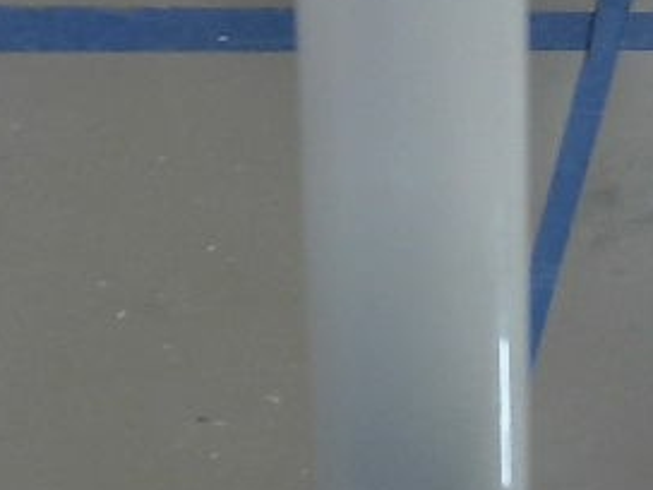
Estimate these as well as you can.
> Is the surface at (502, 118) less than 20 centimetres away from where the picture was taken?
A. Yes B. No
A
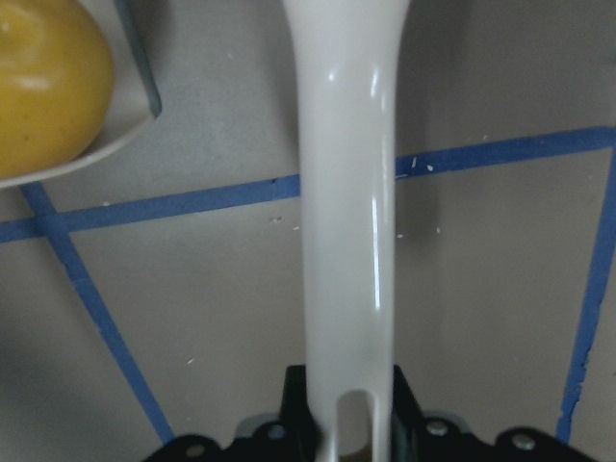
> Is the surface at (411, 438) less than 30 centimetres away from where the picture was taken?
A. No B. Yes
B
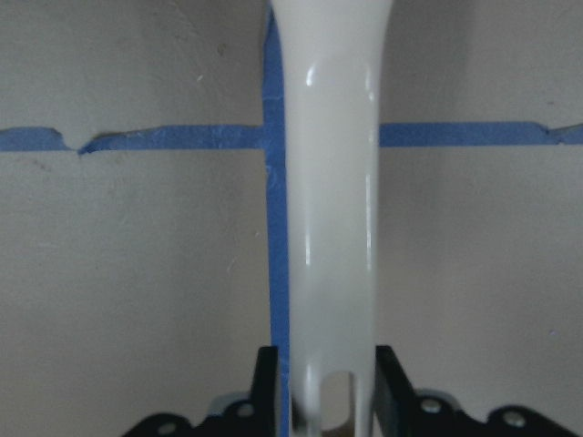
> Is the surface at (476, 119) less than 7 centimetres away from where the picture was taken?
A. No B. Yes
A
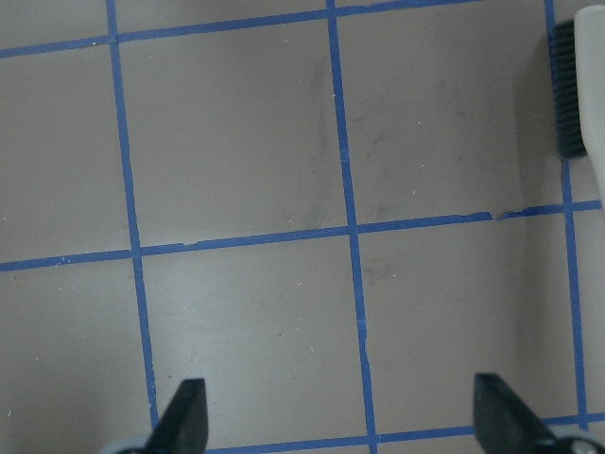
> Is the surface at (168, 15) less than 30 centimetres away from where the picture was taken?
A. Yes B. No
B
